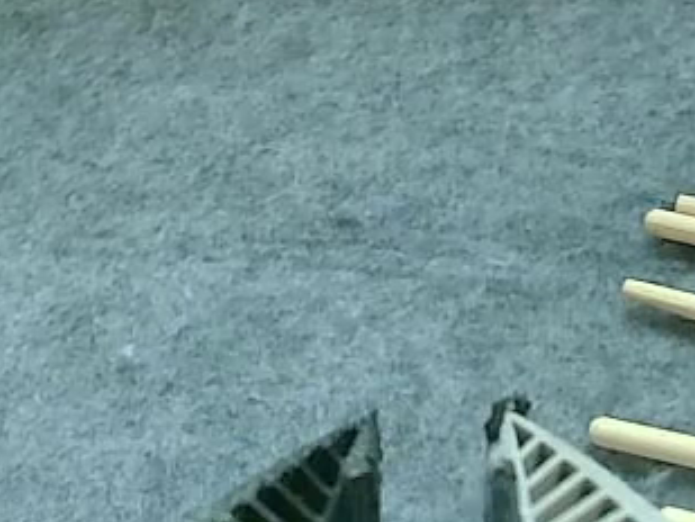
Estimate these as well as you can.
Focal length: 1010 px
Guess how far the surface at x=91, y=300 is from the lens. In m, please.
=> 0.258 m
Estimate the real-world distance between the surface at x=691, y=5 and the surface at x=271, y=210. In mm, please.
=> 113 mm
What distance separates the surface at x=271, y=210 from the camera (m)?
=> 0.253 m
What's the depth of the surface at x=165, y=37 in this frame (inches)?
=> 12.1 in
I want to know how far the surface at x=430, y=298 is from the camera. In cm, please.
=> 22.1 cm
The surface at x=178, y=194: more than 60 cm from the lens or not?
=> No
